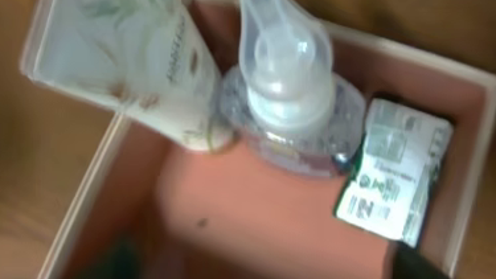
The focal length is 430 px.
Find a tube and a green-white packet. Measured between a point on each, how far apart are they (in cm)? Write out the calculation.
Tube: at (128, 25), depth: about 15.7 cm
Green-white packet: at (392, 171), depth: about 27.6 cm
Difference in the image plane: about 14.9 cm
Depth difference = 27.6 - 15.7 = 11.9 cm
Straight-line distance = sqrt(difference in the image plane^2 + depth difference^2) = sqrt(14.9^2 + 11.9^2) = 19.1 cm
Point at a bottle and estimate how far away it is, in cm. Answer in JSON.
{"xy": [286, 90], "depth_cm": 18.1}
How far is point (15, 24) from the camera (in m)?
0.380
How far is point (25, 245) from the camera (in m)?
0.323
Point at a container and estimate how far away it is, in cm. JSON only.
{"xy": [266, 230], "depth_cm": 30.5}
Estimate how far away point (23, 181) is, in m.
0.338
